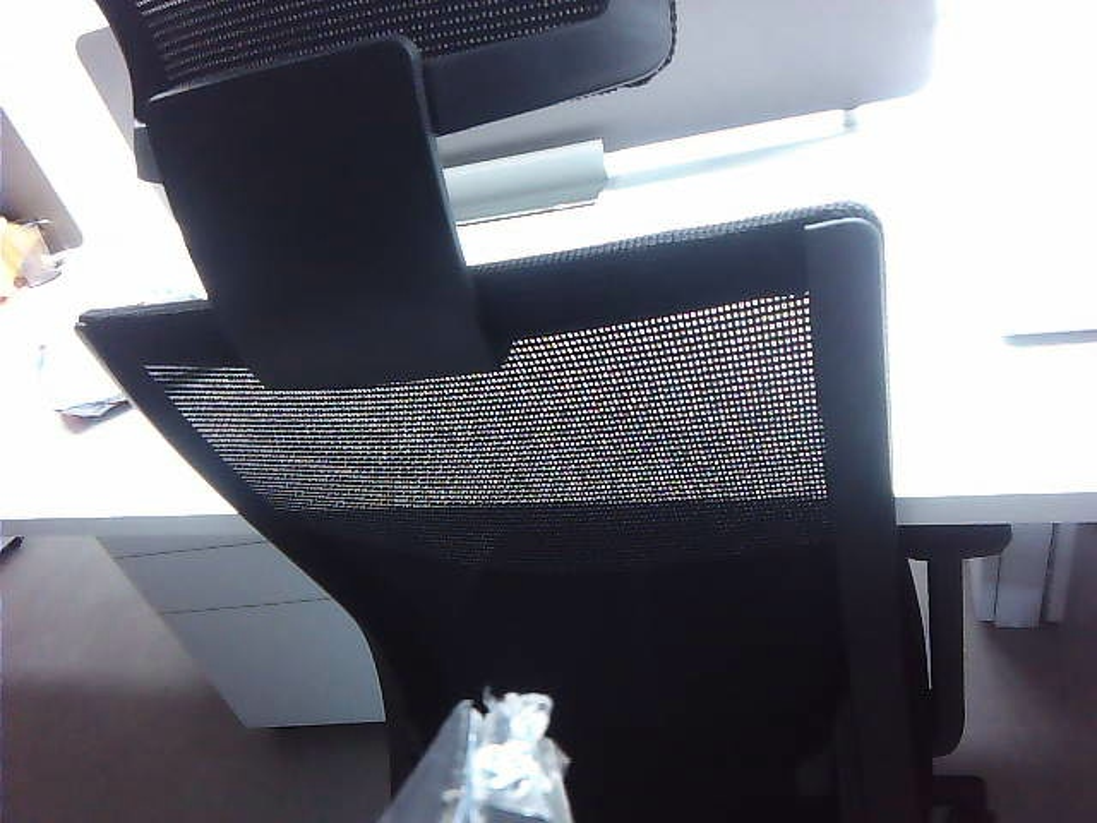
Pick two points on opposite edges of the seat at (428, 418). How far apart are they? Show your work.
Physical span ~ 69.9 cm
Endpoints: (81, 323), (957, 563)
Span in pixels = sqrt((957 - 81)**2 + (563 - 323)**2) = 908 px
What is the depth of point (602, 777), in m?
0.700
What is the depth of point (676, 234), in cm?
33.5
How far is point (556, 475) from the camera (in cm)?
47.1
